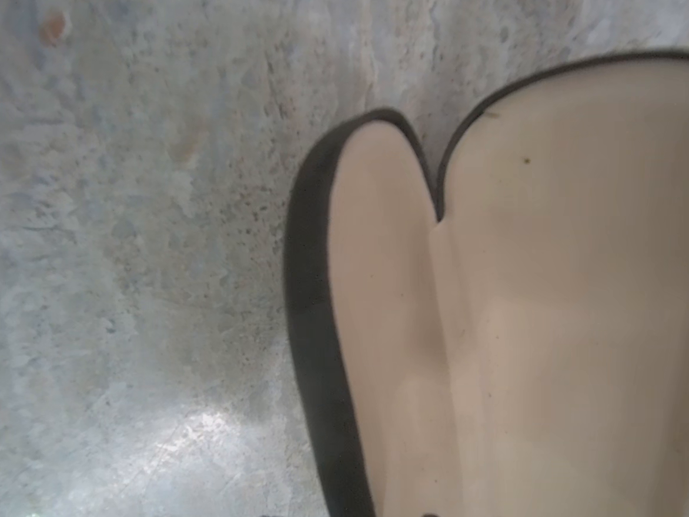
Quick check: how far is the surface at 27,314 from the surface at 248,43 in cm? Approx. 7.6 centimeters
Work out which of the surface at 183,96 and the surface at 685,44 is closer to the camera. The surface at 183,96
What is the direct line distance between the surface at 139,157 and the surface at 111,370 in cm? Approx. 5.0 centimeters
Checking: how far is the surface at 248,43 from my camera right now in cm? Approx. 9.0 centimeters
Which of the two, the surface at 139,157 or the surface at 301,412, is further from the camera? The surface at 301,412
What distance is the surface at 27,314 from the camera at in cm? Approx. 9.2 centimeters
How far is the surface at 111,370 from me, looking through this camera in cm? Approx. 9.9 centimeters
So how far is the surface at 183,96 from the surface at 685,44 in cm? Approx. 13.8 centimeters
